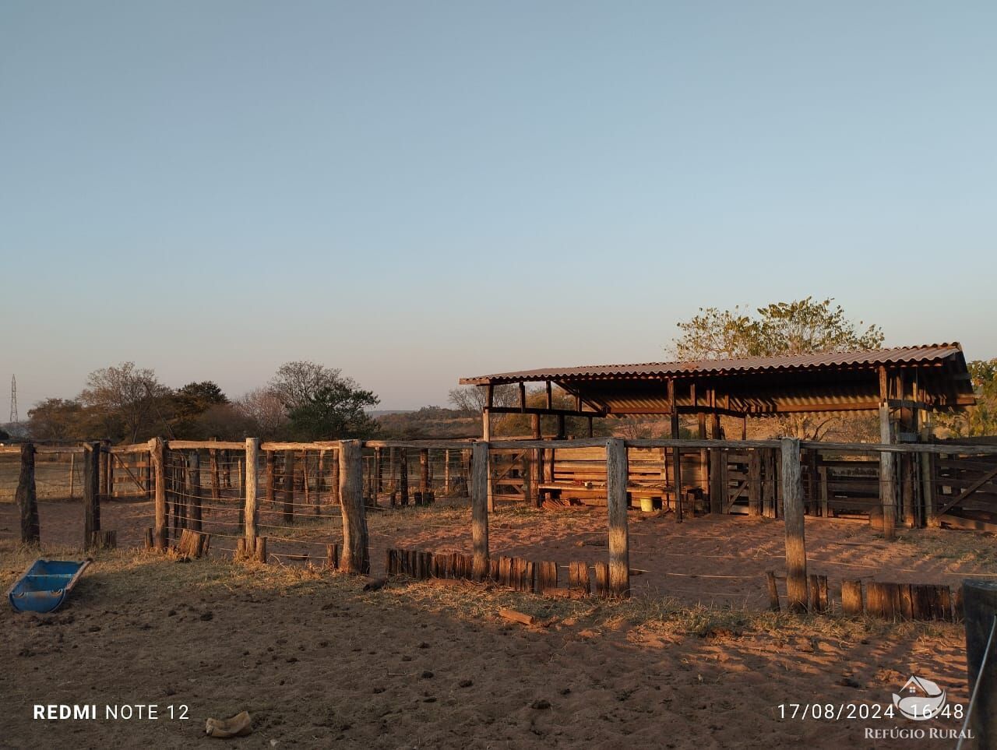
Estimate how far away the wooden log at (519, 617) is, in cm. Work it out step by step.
Edge pixels: (498, 613), (535, 621)
Physical span ≈ 35.0 cm
Apparent span = √((535 - 498)² + (621 - 613)²) = 38 px
Focal length ≈ 730 px
Distance = focal length · physical span / apparent span = 730 · 35.0 / 38 = 672.4 cm
